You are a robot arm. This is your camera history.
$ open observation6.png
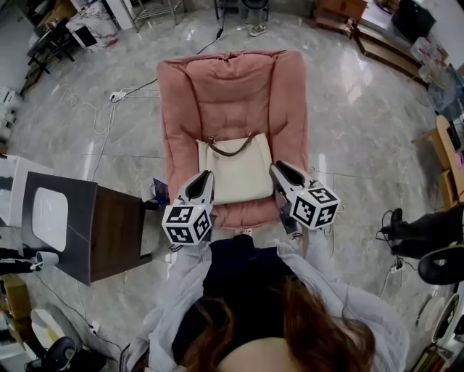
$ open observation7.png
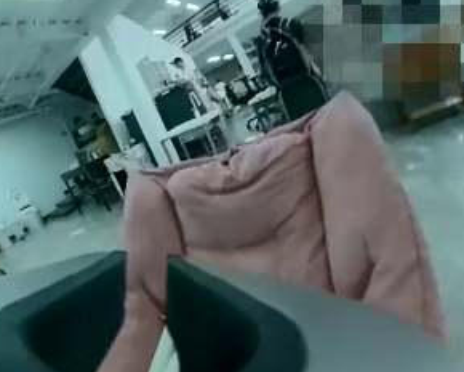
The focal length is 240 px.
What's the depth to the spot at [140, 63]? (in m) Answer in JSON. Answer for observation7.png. {"answer_m": 3.03}
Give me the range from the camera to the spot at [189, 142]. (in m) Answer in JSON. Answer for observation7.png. {"answer_m": 3.10}
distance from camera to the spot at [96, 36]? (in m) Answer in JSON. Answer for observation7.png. {"answer_m": 2.68}
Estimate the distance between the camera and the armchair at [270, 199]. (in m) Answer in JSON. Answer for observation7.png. {"answer_m": 0.55}
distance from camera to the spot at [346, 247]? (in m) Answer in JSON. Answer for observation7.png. {"answer_m": 0.45}
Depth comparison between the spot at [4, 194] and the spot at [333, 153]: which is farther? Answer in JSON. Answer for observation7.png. {"answer": "spot at [4, 194]"}
